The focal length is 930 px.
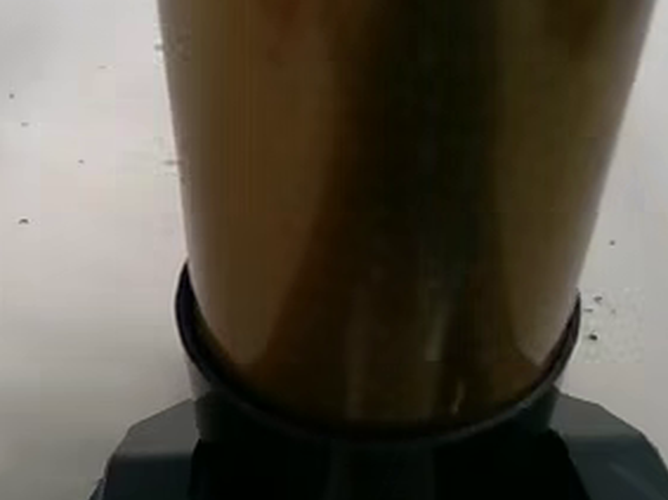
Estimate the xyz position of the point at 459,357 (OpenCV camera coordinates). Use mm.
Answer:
(8, 7, 63)

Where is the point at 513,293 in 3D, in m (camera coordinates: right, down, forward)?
(0.012, 0.003, 0.062)

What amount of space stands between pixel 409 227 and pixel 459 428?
0.053ft

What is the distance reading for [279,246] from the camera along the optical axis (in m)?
0.062

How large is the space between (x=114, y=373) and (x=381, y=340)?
0.185ft

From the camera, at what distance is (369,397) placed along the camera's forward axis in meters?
0.065

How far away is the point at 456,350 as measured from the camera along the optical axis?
6.3 centimetres

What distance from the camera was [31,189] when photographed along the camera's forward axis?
0.135m

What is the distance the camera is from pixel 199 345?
0.232 feet

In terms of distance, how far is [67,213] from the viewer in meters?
0.131

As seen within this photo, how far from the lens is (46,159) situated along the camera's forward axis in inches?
5.49

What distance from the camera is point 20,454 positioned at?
0.103m

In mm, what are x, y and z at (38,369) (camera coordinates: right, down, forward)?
(-36, 15, 111)

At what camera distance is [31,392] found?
10.9 cm

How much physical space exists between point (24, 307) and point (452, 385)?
7.2cm

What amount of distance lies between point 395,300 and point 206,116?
18mm

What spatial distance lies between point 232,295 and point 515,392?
2.2 cm
